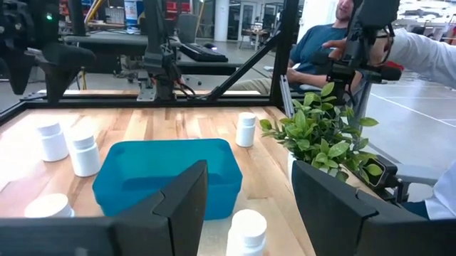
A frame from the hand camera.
- To tow the bottle at (246, 244) farther from the white cap at (50, 205), which way should the robot drag it, right or left?
- Right
- Which way do you tap the white cap at (50, 205), left or right in this view, to close the gap between it and the bottle at (246, 244)?
- Right
